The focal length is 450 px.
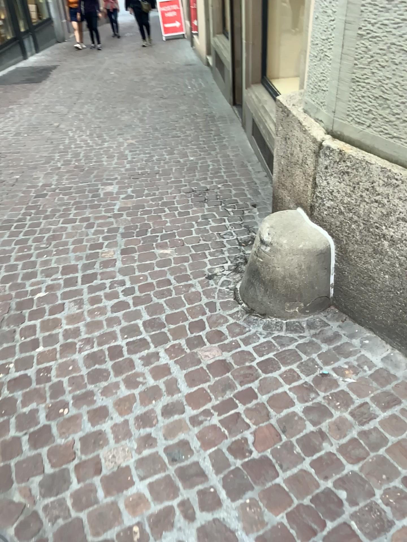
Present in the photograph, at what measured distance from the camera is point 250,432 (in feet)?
5.19

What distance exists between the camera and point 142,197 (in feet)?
11.3

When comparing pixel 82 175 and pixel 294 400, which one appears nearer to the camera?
pixel 294 400

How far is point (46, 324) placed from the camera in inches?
88.3

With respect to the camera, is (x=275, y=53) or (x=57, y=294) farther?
(x=275, y=53)

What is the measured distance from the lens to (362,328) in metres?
1.96

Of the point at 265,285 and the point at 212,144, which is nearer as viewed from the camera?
the point at 265,285

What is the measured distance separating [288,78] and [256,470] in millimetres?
3741

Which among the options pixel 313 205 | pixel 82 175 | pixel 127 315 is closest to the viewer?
pixel 313 205

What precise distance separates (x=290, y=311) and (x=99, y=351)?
0.89 m

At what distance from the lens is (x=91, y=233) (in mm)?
3018

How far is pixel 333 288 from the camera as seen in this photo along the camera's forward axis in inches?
82.3

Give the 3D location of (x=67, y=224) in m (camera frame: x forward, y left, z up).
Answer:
(3.16, 0.95, 0.29)

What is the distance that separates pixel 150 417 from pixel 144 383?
18 cm

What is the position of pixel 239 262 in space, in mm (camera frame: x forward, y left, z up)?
(2551, -210, 15)

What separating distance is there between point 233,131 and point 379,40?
3.28 metres

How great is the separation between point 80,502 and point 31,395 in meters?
0.55

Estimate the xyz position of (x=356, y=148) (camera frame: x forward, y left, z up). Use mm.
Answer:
(1723, -588, 448)

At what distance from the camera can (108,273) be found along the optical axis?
257 cm

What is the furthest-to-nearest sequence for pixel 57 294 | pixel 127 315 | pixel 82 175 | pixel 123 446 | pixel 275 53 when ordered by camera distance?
pixel 275 53 → pixel 82 175 → pixel 57 294 → pixel 127 315 → pixel 123 446

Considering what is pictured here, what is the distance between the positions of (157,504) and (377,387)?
89 cm

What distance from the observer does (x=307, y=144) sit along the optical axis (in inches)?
78.5

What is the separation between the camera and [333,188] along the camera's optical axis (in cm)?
188
